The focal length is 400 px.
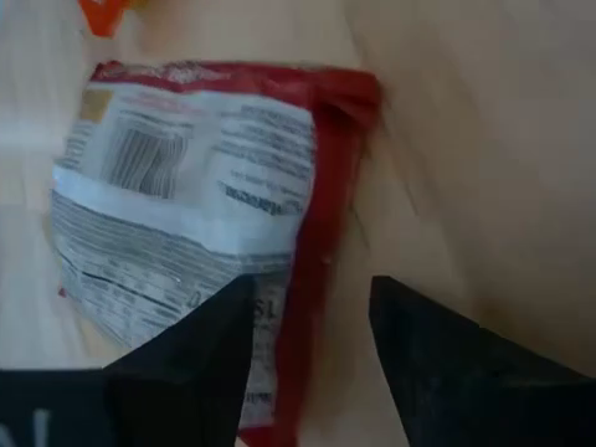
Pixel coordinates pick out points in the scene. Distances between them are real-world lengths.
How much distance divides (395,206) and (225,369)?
59mm

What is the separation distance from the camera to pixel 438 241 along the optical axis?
0.097 m

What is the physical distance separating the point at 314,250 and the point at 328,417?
4.7 cm

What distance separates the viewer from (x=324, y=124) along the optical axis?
0.105 meters

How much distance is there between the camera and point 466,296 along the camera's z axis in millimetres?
93

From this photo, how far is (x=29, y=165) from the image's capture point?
0.266 m

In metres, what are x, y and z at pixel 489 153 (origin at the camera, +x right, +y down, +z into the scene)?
(0.043, -0.016, 0.092)

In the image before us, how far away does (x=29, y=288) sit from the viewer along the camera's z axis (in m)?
0.259

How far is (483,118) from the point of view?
0.093m

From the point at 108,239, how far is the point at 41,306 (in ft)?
0.516

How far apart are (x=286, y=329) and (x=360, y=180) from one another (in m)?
0.046

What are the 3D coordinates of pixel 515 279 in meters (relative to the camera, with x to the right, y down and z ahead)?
(0.047, 0.012, 0.087)

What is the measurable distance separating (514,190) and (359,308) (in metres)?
0.047

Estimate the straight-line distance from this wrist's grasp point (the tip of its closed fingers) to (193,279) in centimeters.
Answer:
3.6

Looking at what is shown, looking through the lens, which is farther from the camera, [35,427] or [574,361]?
[574,361]

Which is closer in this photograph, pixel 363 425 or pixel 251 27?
pixel 363 425

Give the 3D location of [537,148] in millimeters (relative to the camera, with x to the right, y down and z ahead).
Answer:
(50, -16, 86)

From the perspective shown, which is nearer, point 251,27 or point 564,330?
point 564,330

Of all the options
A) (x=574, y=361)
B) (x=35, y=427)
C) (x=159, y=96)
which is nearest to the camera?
(x=35, y=427)

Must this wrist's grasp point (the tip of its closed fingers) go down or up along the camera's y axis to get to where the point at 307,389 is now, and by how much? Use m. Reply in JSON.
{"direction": "down", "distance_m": 0.028}

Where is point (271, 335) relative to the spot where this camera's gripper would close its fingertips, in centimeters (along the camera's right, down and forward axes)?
(-1.3, 1.1, 0.0)

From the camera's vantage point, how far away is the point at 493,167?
0.299 ft

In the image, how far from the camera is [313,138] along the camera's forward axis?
105 millimetres

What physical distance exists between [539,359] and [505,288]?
26 millimetres

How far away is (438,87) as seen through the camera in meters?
0.100

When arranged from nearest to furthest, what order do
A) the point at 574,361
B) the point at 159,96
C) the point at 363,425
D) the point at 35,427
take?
1. the point at 35,427
2. the point at 574,361
3. the point at 363,425
4. the point at 159,96

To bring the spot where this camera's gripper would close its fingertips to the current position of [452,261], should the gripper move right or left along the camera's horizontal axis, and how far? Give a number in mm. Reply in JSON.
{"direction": "right", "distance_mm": 30}
